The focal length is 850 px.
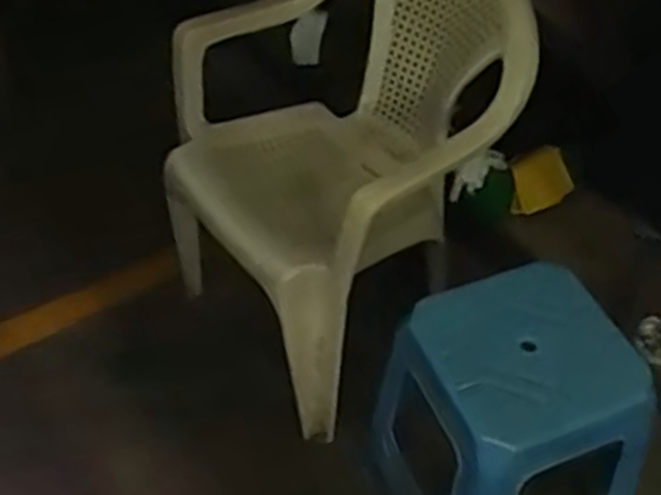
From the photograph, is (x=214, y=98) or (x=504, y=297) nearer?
(x=504, y=297)

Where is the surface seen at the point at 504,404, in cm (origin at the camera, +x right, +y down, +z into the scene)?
(23.0, 20.7, 110.2)

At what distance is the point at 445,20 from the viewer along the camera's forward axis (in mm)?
1453

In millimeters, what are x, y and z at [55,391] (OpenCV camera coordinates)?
(-492, 260, 1566)

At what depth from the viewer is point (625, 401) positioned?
3.567ft

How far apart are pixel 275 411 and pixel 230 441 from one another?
0.301 feet

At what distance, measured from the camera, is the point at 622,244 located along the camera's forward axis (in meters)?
1.381

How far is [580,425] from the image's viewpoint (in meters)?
1.079

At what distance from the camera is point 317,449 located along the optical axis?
1.477 metres

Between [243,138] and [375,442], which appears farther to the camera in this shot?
[243,138]

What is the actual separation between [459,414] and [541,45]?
572 mm

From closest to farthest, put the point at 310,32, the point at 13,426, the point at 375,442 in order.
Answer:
1. the point at 375,442
2. the point at 13,426
3. the point at 310,32

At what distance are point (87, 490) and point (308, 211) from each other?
0.617 meters

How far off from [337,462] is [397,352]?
0.292 m

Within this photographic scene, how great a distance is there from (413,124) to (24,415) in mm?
864

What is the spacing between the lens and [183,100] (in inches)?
60.86

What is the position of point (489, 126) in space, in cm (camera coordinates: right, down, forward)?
(23.8, -18.1, 125.7)

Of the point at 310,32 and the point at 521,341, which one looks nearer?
the point at 521,341

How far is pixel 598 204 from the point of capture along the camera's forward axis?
140.1 centimetres

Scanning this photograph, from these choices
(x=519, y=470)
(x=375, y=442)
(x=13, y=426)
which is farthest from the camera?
(x=13, y=426)

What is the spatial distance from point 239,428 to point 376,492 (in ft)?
0.931

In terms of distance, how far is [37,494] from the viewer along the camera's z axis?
145.0cm

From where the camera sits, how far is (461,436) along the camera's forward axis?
42.63 inches
